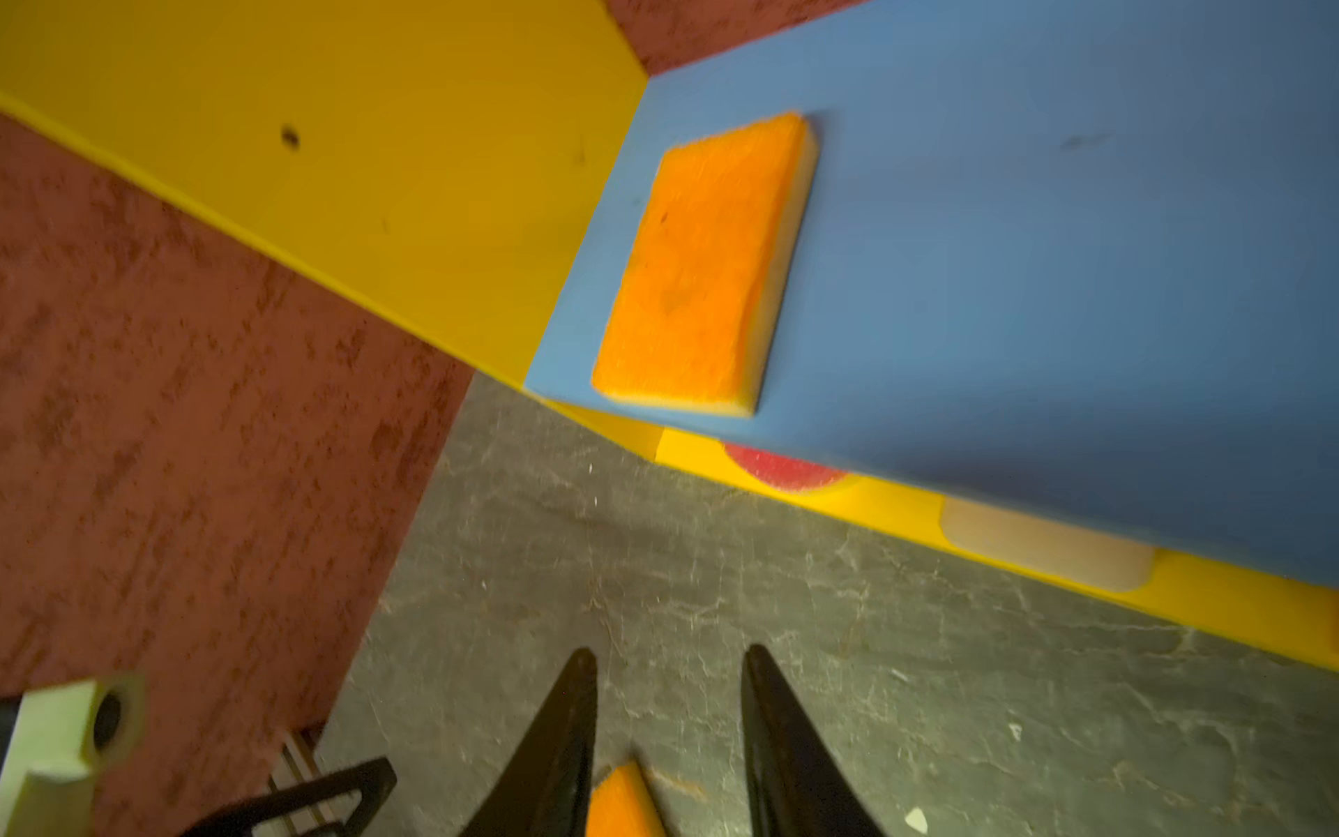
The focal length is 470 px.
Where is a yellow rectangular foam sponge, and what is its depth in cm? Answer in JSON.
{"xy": [690, 326], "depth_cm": 17.8}
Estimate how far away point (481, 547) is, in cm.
45.0
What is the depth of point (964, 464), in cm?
12.9
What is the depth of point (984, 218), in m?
0.150
